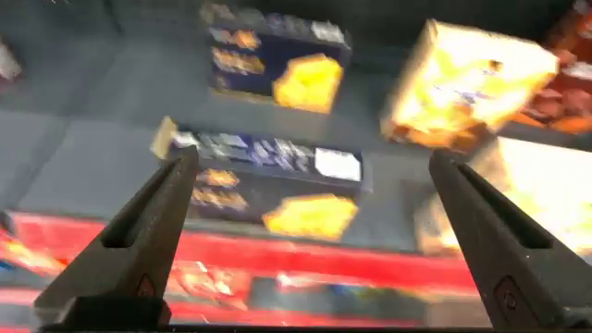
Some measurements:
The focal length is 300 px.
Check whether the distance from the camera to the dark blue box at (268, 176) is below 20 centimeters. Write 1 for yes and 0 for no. 0
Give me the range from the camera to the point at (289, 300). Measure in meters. 0.697 meters
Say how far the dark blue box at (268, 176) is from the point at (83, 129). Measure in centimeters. 28.0 centimeters
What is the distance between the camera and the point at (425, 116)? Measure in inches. 15.0 inches
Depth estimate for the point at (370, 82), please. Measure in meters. 0.483 meters
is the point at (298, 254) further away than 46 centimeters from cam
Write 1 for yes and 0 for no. 0
